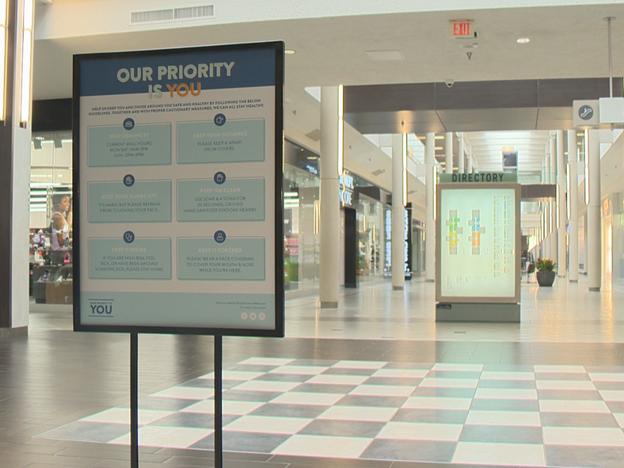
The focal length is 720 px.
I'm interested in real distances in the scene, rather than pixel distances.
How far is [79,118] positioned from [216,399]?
1195 mm

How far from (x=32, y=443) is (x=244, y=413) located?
131 centimetres

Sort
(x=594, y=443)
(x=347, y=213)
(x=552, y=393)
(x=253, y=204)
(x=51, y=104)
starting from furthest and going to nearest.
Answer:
(x=347, y=213), (x=51, y=104), (x=552, y=393), (x=594, y=443), (x=253, y=204)

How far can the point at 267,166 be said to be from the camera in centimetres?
257

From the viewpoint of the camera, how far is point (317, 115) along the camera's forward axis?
1667cm

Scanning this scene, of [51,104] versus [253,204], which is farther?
[51,104]

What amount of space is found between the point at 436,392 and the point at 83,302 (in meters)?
3.39

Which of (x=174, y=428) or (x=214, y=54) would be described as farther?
(x=174, y=428)

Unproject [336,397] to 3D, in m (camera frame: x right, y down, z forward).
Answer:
(0.19, 1.23, 5.37)

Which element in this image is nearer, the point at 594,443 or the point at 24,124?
the point at 594,443

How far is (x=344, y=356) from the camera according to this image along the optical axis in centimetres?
756

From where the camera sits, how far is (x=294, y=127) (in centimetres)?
1743

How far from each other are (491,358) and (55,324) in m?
7.42

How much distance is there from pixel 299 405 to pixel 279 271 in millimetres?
2806

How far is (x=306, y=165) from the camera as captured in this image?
19.3 m

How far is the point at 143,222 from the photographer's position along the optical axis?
272cm

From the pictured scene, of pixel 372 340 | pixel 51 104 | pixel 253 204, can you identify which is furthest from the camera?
pixel 51 104

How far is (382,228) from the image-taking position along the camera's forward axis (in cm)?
3117

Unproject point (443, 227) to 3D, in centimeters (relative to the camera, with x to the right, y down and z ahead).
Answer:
(224, -11, 1210)

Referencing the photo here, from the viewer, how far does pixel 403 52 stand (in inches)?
378

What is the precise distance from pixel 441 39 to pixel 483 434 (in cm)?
612

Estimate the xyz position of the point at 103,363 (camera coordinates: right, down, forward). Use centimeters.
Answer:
(-208, 129, 732)

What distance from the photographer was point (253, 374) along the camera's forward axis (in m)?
6.41
